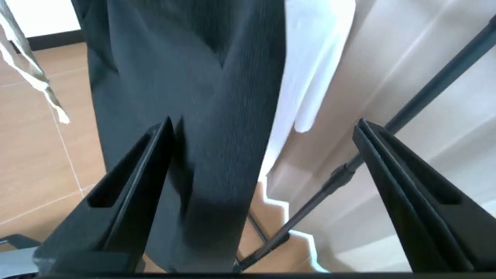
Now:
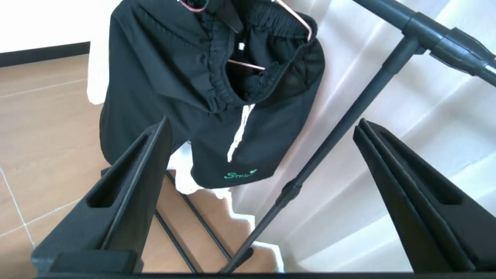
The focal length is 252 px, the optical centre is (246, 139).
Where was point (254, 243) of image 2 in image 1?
[290, 230]
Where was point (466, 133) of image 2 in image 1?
out of view
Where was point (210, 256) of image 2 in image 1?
[246, 236]
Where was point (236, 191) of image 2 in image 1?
[272, 176]
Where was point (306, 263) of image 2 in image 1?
[345, 254]
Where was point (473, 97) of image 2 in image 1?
out of view
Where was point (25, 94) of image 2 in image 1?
[80, 72]
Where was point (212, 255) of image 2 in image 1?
[248, 235]
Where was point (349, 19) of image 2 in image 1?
out of view
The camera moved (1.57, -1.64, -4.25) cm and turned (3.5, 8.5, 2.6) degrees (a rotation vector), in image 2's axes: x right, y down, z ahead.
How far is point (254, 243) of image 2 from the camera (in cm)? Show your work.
Same point in image 1: (290, 230)
Lens distortion: small
Without the rotation = (290, 230) rotated by (-3.5, -8.5, -2.6) degrees = (257, 245)
Parallax in x = 257 - 254 = 3 px, too small to triangulate
Estimated depth ~ 128.2 cm
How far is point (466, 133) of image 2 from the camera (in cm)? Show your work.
Same point in image 1: out of view, so can't triangulate
Estimated depth ~ 50.5 cm
